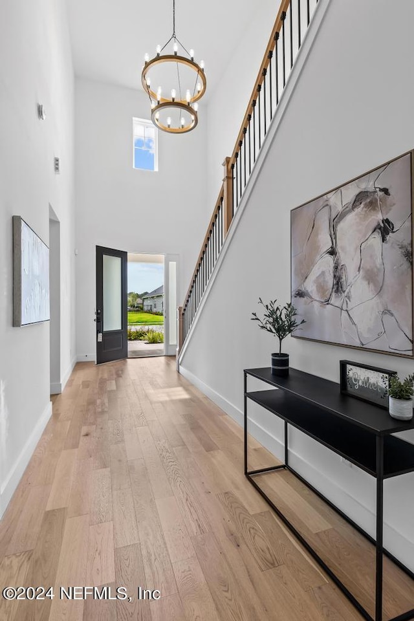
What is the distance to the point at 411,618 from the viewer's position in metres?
1.34

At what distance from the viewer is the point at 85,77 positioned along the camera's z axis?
6.86 m

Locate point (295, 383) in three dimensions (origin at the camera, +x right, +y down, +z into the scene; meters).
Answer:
(0.55, 0.45, 2.03)

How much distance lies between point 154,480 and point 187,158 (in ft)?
24.1

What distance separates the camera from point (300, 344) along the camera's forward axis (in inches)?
94.3

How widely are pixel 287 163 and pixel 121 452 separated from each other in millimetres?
2713

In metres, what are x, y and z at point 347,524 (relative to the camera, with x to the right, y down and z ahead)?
(0.80, 1.22, 1.89)

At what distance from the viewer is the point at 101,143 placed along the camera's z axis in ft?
23.1

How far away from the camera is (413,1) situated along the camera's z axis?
60.3 inches

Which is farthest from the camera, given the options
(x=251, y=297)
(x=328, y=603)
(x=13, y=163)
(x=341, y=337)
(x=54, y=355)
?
(x=54, y=355)

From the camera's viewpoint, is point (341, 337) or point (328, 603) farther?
point (341, 337)

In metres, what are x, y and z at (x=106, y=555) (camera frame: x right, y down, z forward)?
(-0.51, 1.25, 1.68)

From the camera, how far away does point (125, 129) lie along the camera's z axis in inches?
286

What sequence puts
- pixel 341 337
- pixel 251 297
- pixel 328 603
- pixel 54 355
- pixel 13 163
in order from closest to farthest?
1. pixel 328 603
2. pixel 341 337
3. pixel 13 163
4. pixel 251 297
5. pixel 54 355

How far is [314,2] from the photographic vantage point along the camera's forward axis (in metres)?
2.75

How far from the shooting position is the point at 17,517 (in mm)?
1982

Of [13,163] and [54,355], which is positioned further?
[54,355]

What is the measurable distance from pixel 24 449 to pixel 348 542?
7.62 feet

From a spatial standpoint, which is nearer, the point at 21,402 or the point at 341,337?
the point at 341,337

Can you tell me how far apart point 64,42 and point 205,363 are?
542cm

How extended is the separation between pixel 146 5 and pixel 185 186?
327cm

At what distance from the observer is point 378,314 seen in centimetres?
172

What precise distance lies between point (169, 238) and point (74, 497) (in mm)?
6155
